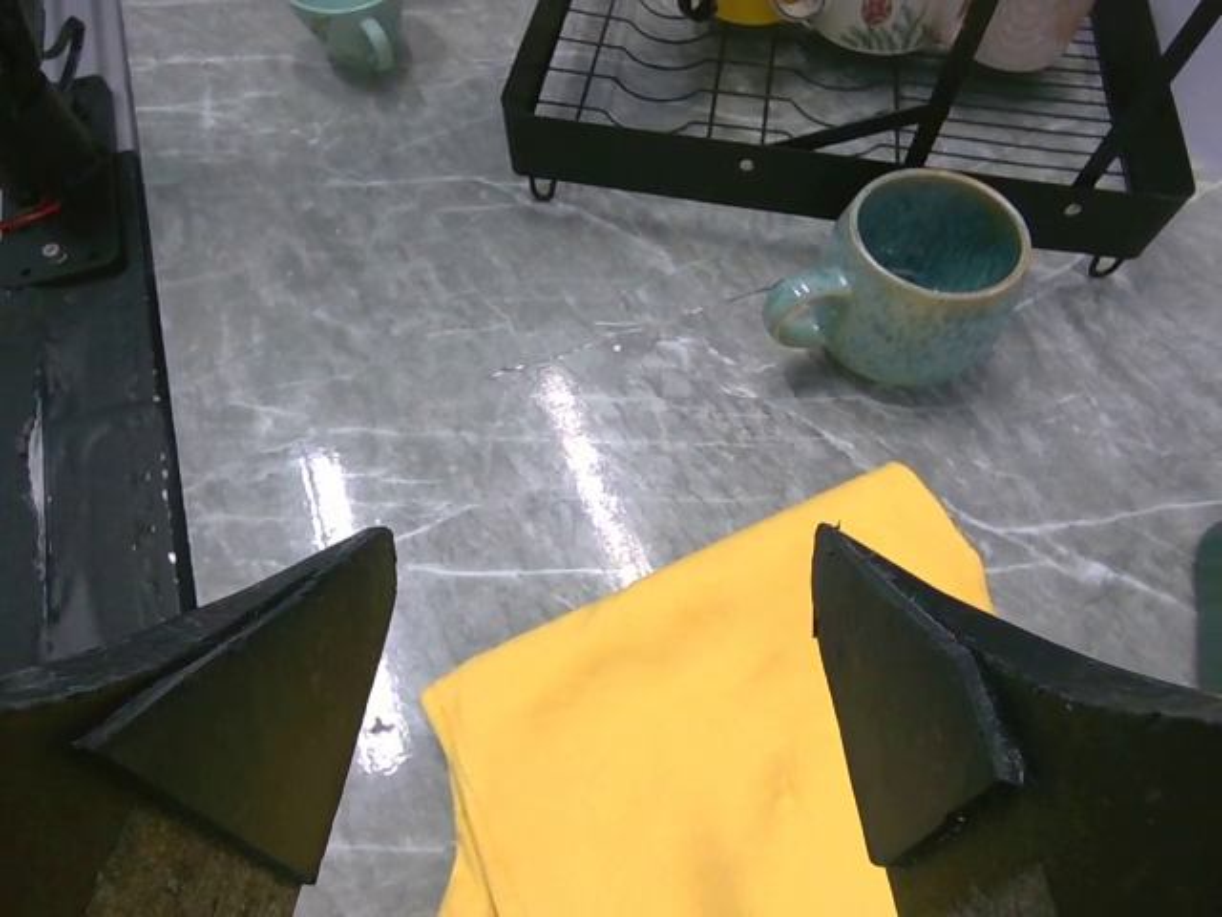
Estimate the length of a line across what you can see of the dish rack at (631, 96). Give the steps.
Physical size ≈ 40.4 cm
Edge pixels: (508, 138), (1182, 138)
Size in pixels = 1182 - 508 = 674 px
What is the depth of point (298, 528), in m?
0.394
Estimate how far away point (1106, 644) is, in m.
0.365
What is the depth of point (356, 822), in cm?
32.7
